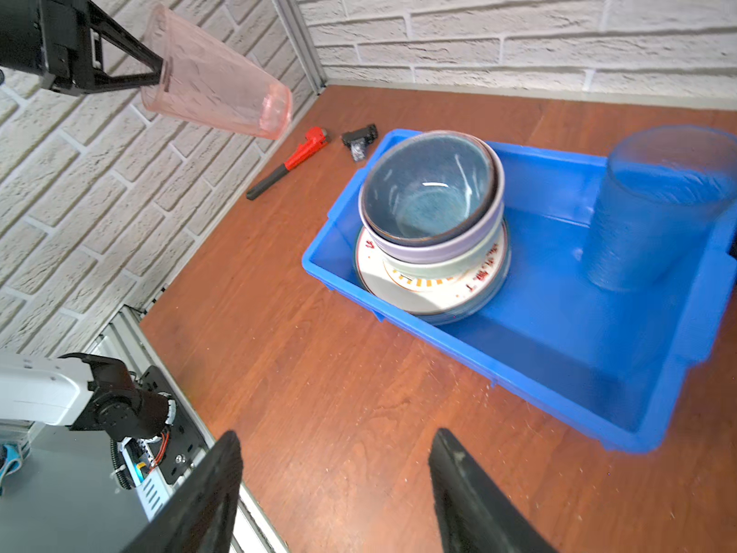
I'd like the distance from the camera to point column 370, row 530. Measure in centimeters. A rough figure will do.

34

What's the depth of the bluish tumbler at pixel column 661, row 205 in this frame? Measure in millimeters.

257

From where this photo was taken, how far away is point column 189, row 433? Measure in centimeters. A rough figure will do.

45

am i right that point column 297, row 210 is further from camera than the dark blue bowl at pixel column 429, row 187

Yep

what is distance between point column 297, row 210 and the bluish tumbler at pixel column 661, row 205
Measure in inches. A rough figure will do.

20

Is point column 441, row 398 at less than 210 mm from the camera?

Nope

